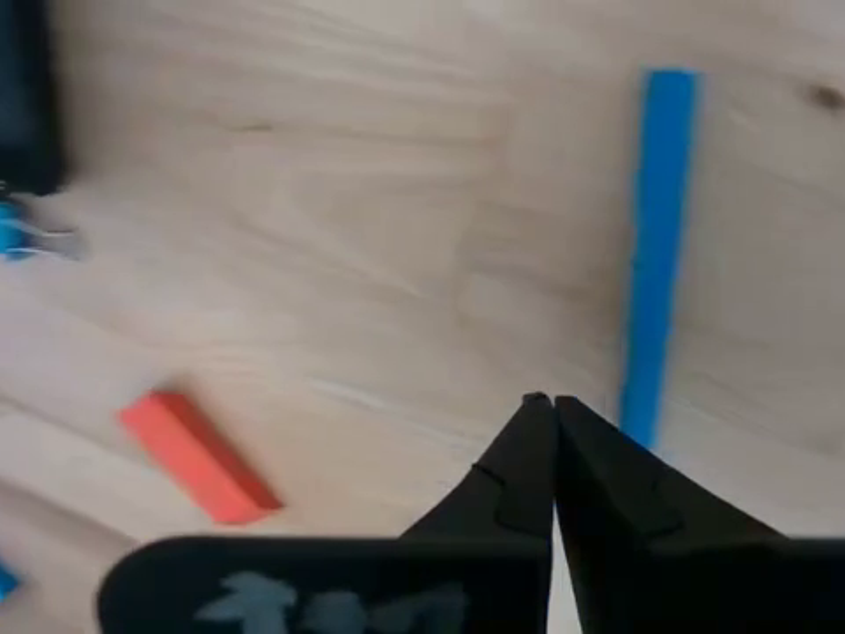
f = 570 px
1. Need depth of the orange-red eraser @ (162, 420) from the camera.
15.6cm
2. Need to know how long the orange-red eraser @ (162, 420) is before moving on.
4.6cm
